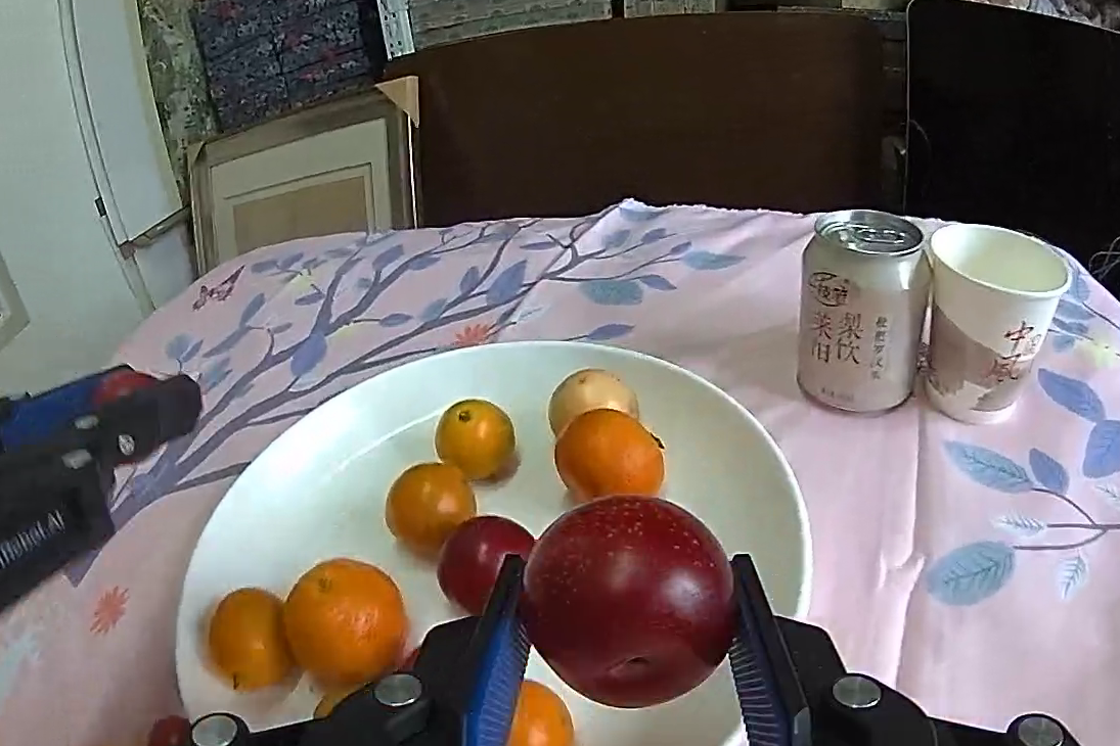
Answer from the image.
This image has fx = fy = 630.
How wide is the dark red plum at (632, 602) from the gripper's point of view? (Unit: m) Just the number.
0.036
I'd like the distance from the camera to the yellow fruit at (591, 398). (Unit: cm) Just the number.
27.6
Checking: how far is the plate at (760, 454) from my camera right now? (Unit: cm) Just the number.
24.9
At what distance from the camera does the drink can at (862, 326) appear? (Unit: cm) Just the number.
27.6
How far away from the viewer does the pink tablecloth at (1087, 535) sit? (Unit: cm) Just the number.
21.6
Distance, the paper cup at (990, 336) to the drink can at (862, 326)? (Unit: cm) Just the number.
6.2
